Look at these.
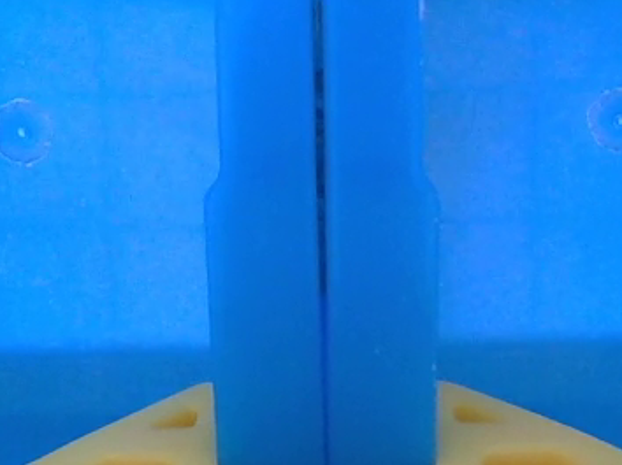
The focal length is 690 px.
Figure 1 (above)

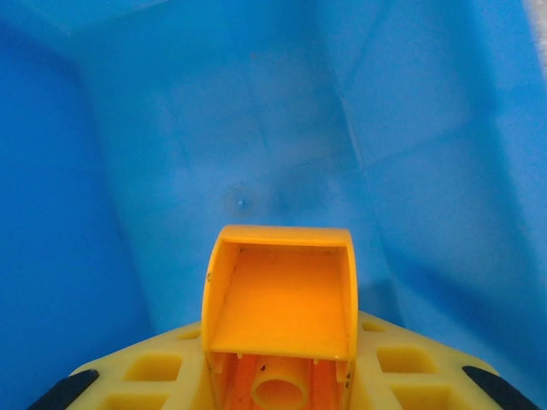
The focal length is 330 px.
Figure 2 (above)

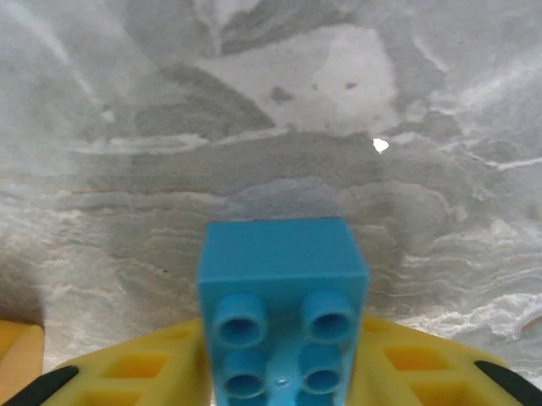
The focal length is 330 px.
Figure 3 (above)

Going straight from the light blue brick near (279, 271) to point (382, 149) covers 3 cm.
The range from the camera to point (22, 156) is 6 cm.
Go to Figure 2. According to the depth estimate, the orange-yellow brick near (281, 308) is 8 cm from the camera.
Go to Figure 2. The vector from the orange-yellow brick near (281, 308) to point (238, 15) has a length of 15 cm.
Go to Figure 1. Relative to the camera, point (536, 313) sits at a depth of 17 cm.
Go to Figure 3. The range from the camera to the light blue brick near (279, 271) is 6 cm.
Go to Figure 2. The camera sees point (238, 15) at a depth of 16 cm.
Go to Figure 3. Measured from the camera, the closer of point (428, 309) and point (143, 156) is point (143, 156).
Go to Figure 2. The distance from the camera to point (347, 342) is 7 cm.
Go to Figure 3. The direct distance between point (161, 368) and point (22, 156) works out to 5 cm.
